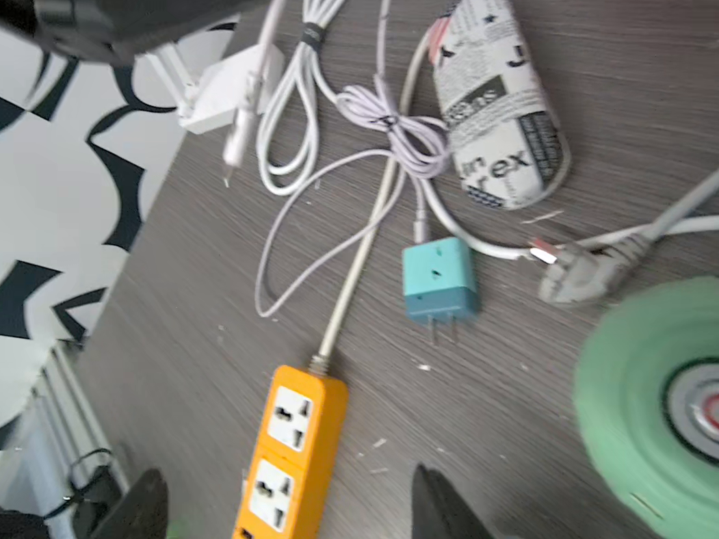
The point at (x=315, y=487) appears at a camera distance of 32.5 cm.
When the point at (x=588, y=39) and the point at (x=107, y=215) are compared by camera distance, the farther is the point at (x=107, y=215).
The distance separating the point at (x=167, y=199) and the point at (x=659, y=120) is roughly 47.5 cm.
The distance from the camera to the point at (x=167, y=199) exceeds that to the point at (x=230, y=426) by 13.3 cm.
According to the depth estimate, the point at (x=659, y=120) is 27.9 cm from the camera.
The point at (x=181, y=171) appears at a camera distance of 52.8 cm.
